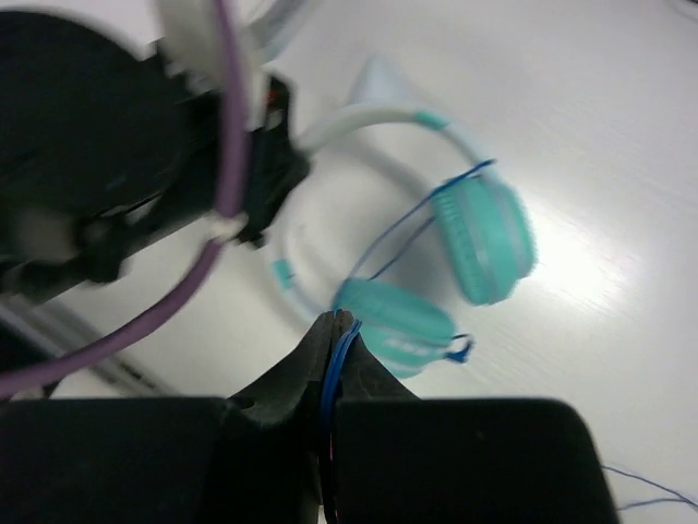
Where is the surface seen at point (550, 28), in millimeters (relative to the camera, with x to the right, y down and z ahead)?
(178, -211, 381)

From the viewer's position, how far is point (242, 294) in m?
0.391

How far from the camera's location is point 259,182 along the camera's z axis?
0.769 feet

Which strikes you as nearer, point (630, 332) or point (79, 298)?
point (630, 332)

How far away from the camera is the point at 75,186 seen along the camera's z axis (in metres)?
0.110

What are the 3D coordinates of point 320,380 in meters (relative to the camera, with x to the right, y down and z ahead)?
(-0.006, 0.023, 0.087)

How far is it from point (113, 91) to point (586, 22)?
0.413 m

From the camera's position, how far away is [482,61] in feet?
1.259

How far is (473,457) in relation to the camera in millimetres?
30

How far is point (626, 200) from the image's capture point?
0.370m

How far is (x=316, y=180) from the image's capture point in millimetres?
390

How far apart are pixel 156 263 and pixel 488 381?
0.317 m

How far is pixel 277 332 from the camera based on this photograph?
38.8 cm

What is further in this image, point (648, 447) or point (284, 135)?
point (648, 447)

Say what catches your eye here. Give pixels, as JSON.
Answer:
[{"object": "blue cable", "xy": [397, 223]}]

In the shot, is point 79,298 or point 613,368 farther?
point 79,298

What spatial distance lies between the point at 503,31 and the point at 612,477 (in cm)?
40.1

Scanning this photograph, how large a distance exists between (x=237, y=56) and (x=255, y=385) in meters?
0.132
